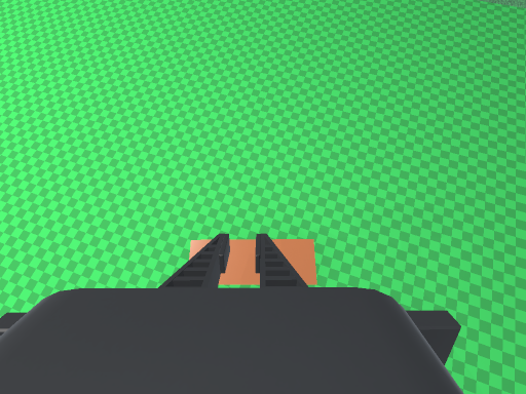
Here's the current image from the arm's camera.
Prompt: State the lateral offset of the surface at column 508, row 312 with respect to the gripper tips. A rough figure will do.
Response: right: 21cm

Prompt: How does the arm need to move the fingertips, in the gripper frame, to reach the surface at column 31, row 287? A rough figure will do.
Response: left: 20cm, down: 9cm and forward: 6cm

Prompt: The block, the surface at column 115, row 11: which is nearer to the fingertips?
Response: the block

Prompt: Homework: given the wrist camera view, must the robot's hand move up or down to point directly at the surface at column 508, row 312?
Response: down

